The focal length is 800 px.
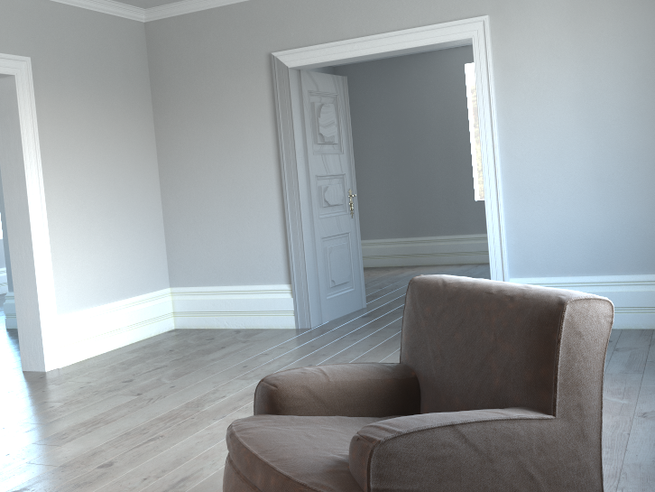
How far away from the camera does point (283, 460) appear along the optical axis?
2.04m

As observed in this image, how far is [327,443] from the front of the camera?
7.10 feet

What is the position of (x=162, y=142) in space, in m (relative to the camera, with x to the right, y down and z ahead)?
(-1.42, -0.89, 6.82)

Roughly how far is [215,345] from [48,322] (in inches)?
47.9

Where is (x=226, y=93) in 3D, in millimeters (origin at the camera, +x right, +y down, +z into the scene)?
(-826, -1252, 6509)

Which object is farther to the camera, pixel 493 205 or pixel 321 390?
pixel 493 205

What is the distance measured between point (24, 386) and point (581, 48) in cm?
428

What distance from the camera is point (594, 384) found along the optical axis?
211 centimetres

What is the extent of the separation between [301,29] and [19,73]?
2125 millimetres

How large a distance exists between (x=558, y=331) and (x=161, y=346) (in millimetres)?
4540

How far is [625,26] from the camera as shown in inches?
206

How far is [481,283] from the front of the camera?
2446 millimetres

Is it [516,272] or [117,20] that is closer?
[516,272]

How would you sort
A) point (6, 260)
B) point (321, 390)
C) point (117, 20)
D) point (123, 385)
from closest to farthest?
point (321, 390)
point (123, 385)
point (117, 20)
point (6, 260)

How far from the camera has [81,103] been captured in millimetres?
6019

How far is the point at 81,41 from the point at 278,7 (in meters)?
1.54

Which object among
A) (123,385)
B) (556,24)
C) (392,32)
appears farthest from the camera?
(392,32)

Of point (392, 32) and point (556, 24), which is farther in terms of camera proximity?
point (392, 32)

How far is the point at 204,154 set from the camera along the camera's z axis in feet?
21.9

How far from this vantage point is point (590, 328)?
2.10m

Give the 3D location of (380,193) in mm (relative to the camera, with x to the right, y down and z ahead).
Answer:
(680, -678, 10347)

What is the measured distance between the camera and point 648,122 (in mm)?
5244

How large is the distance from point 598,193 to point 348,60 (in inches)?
83.3
